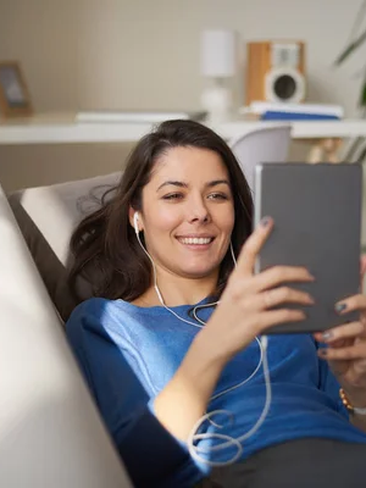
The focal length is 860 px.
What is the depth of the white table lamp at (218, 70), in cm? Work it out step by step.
Opposite edges: (218, 29), (218, 121)
Real span ≈ 33.4 cm
Apparent span = 121 − 29 = 92 px
Depth = focal length × real span ÷ apparent span = 860 × 33.4 ÷ 92 = 312.2 cm
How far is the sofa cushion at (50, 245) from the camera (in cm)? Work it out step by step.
Opposite edges: (63, 182), (63, 321)
Real span ≈ 26.9 cm
Apparent span = 321 − 182 = 139 px
Depth = focal length × real span ÷ apparent span = 860 × 26.9 ÷ 139 = 166.4 cm
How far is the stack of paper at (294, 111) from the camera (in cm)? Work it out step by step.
Opposite edges: (245, 110), (343, 114)
Real span ≈ 34.4 cm
Apparent span = √((343 − 245)² + (114 − 110)²) = 98 px
Depth = focal length × real span ÷ apparent span = 860 × 34.4 ÷ 98 = 301.9 cm
